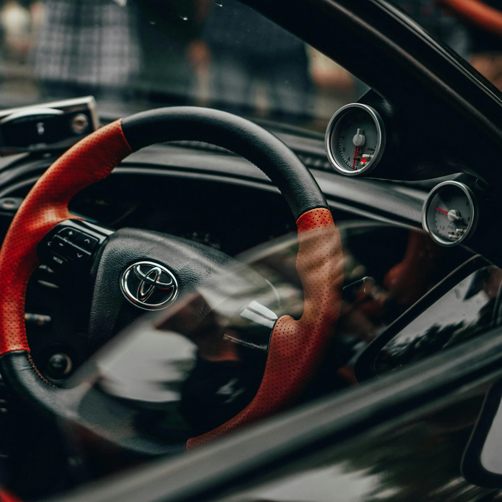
Input: What is the length of the black leather steering wheel section near <231, 141> at its widest or tallest, whichever is longer, in inches? Tell me briefly.
Output: Somewhere around 8.5 in.
Input: So which is further, the dashboard mounted display unit near <44, 126> or the black leather steering wheel section near <231, 141>? Tell me briefly.
Output: The farther one is the dashboard mounted display unit.
